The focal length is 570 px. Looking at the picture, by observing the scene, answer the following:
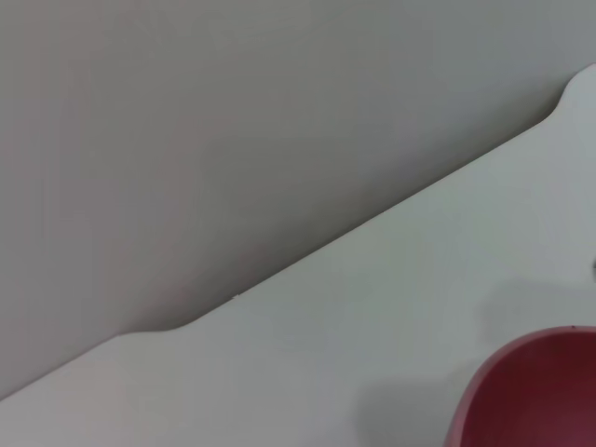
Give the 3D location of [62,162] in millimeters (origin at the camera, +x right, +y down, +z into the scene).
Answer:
(-124, -34, 311)

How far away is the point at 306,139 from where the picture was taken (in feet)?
1.24

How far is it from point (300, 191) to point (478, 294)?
0.457ft

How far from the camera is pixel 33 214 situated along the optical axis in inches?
12.75

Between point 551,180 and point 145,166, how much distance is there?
278 mm

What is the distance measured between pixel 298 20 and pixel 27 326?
0.26 m

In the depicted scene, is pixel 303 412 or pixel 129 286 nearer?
pixel 303 412

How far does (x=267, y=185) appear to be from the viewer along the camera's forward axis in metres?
0.39

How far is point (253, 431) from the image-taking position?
1.146 ft

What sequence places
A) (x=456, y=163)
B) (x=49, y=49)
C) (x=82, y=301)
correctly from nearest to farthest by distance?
(x=49, y=49) → (x=82, y=301) → (x=456, y=163)

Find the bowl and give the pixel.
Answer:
(535,396)

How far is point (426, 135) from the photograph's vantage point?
1.407ft

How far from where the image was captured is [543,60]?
0.43 m

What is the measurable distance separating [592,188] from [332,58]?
20.0cm

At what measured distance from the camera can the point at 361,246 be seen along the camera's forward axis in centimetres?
41.3

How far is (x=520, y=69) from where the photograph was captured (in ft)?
1.40

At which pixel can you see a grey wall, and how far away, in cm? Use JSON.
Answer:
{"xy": [234, 122], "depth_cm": 34.4}

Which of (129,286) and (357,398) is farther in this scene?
(129,286)

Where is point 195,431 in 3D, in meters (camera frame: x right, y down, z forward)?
(-0.061, 0.130, 0.360)
